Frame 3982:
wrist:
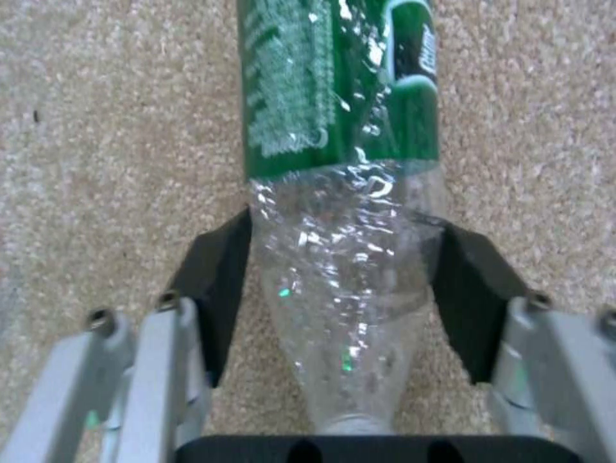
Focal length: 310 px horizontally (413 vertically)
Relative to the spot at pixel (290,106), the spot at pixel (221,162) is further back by 0.040 meters.
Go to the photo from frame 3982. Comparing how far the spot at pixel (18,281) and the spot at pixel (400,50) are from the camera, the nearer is the spot at pixel (400,50).
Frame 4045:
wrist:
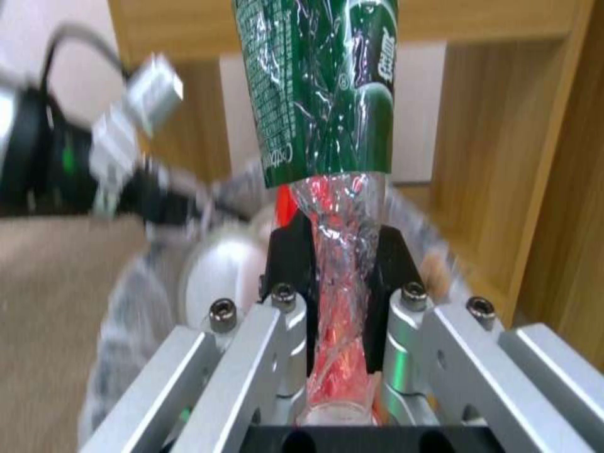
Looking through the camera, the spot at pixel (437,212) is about 0.739 meters away.
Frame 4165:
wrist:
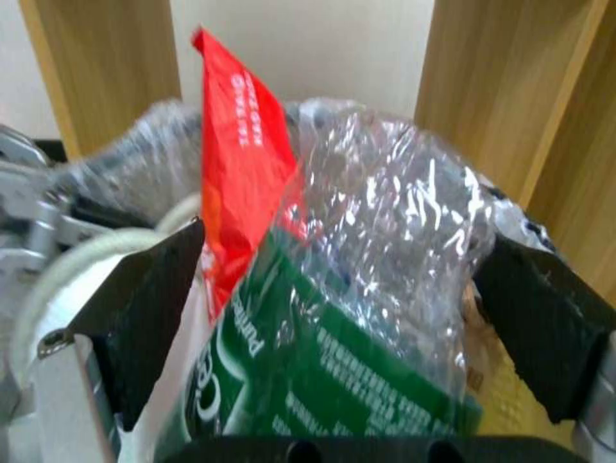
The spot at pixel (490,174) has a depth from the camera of 0.495 meters.
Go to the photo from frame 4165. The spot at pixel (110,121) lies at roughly 0.384 meters from the camera.
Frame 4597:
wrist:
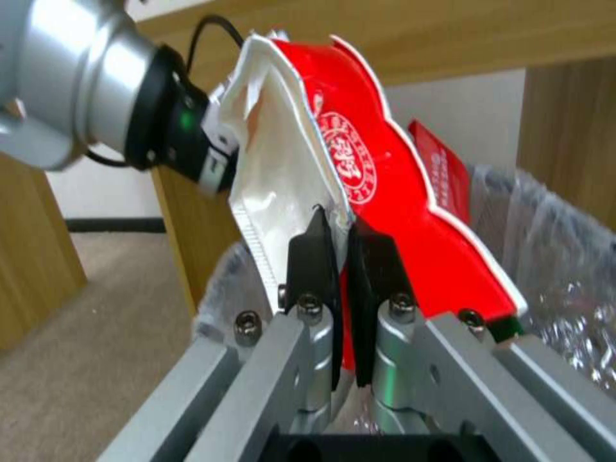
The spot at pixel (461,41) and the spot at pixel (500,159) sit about 0.558 meters from each other.
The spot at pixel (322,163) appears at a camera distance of 0.142 meters.
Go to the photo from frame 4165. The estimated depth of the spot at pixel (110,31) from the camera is 0.369 meters.
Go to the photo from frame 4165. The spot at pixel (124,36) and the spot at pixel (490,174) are 0.551 meters apart.
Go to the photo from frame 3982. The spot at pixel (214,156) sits 0.148 meters from the camera.
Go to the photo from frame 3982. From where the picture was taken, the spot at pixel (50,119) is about 0.162 meters away.
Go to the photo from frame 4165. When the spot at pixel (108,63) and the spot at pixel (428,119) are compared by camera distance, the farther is the spot at pixel (428,119).
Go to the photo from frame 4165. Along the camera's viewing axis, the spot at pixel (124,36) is 0.402 meters out.
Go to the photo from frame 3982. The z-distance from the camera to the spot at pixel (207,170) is 0.149 meters.
